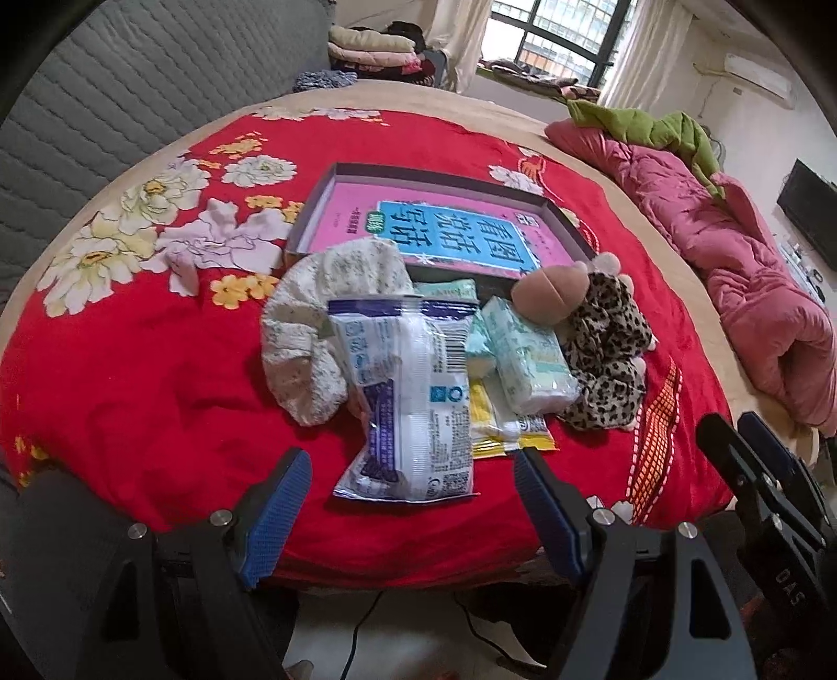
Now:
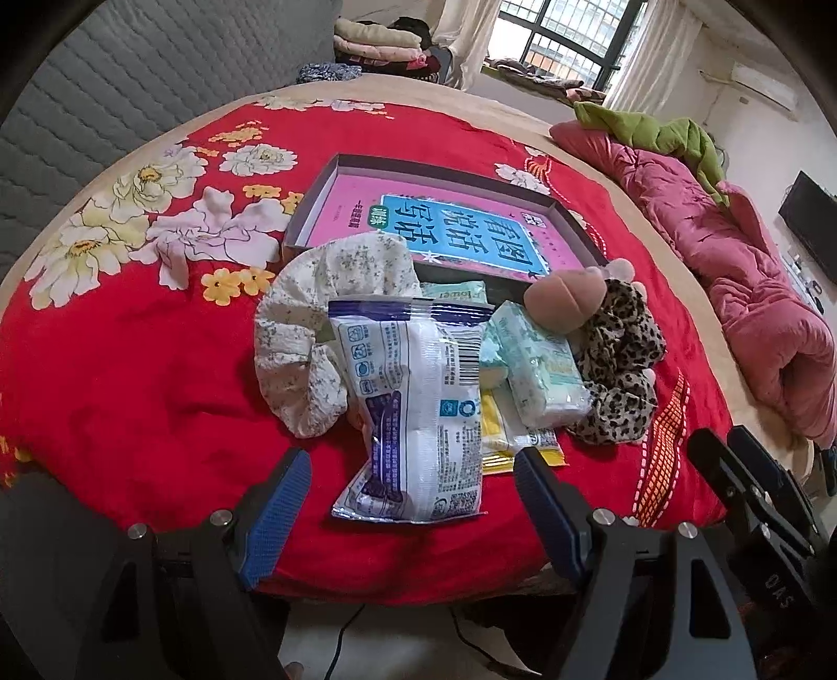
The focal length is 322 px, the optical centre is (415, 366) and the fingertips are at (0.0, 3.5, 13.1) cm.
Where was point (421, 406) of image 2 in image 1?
[412, 392]
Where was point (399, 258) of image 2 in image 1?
[391, 260]
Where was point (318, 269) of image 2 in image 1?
[318, 272]
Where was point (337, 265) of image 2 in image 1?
[334, 269]
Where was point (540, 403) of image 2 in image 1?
[526, 390]
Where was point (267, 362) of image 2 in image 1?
[273, 357]
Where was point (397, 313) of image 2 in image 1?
[389, 310]
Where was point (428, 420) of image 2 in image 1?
[419, 405]
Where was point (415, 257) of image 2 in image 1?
[409, 259]
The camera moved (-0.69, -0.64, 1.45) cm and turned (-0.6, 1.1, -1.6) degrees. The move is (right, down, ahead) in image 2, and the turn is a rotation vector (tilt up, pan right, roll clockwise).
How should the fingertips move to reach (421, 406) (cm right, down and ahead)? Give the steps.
Match in image 1: (412, 392)
Lens distortion: small
Without the rotation = (412, 392) rotated by (0.6, -1.1, 1.6) degrees = (405, 388)
Parallax in y = 388 - 406 = -18 px
Pixels from centre = 388 - 366 = 22 px
Depth = (focal length × move down - pixels from centre × move ahead) / parallax = (322 × (-0.64) - 22 × 1.45) / (-18) = (-206.08 - 31.9) / (-18) = -237.98 / (-18) = 13.2 cm
Right of the camera = (x - centre x) × depth / focal length = (421 - 415) × 13.2 / 322 = 0.2 cm
Down from the camera = (y - centre y) × depth / focal length = (406 - 366) × 13.2 / 322 = 1.6 cm
Offset = (right, down, depth) - fingertips = (0.2, 1.6, 13.2) - (0.0, 3.5, 13.1) = (0.2, -1.9, 0.1) cm
If I closed now, would that point be between the fingertips? maybe
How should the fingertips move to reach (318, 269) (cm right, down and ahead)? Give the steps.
Match in image 1: (318, 272)
Lens distortion: small
Without the rotation = (318, 272) rotated by (0.6, -1.1, 1.6) degrees = (314, 265)
Parallax in x = 314 - 318 = -4 px, too small to triangulate
Estimated depth ≈ 14.4 cm
Right of the camera ≈ -4.6 cm
Down from the camera ≈ -4.6 cm
Offset = (right, down, depth) - fingertips = (-4.6, -4.6, 14.4) - (0.0, 3.5, 13.1) = (-4.6, -8.1, 1.3) cm
If I closed now, would that point be between the fingertips? no
